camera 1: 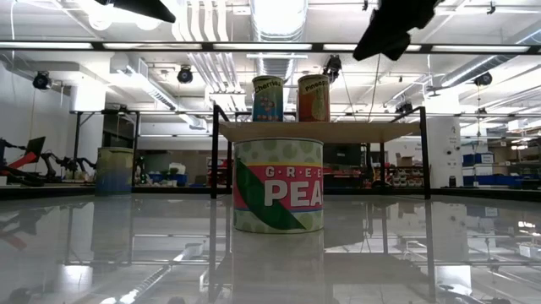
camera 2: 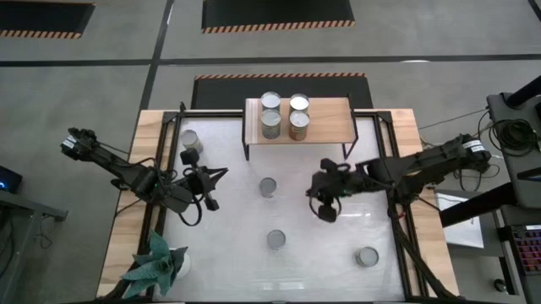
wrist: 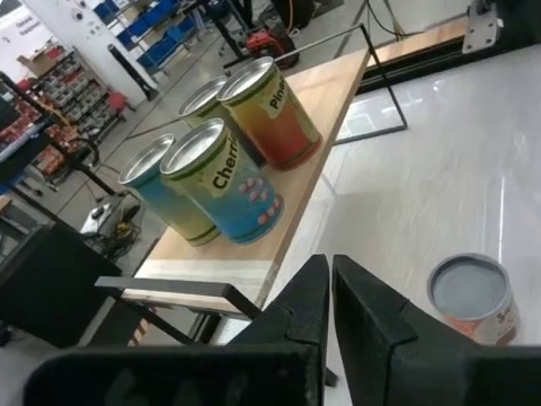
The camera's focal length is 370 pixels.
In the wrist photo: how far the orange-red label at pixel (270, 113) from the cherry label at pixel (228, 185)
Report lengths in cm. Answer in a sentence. The orange-red label at pixel (270, 113) and the cherry label at pixel (228, 185) are 9.0 cm apart.
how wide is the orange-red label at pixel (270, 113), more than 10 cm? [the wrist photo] No.
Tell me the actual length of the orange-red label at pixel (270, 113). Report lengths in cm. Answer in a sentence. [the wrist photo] Measured end to end, the orange-red label at pixel (270, 113) is approximately 8.4 cm.
